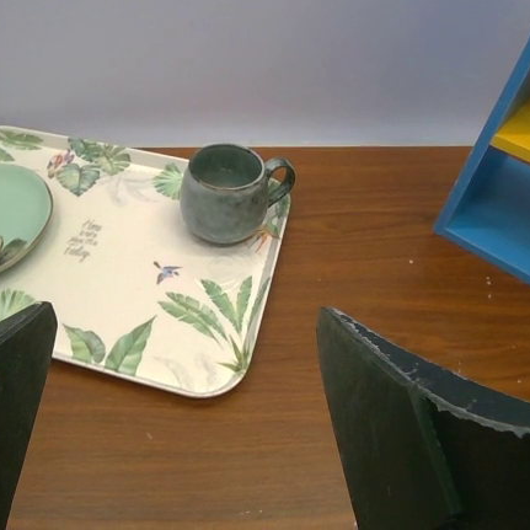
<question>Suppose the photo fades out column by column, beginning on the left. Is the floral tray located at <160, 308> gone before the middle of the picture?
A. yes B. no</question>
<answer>A.</answer>
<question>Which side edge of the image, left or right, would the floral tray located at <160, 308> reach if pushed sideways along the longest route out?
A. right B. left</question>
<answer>A.</answer>
